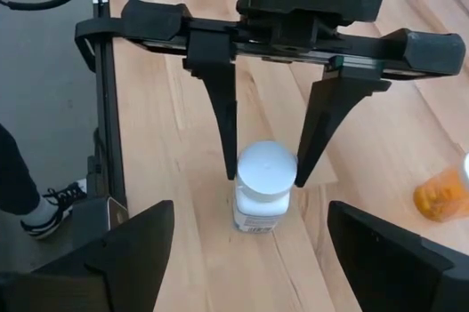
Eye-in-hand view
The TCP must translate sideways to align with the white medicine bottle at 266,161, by 1.3 cm right.
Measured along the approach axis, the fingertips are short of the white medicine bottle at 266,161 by 7.8 cm.
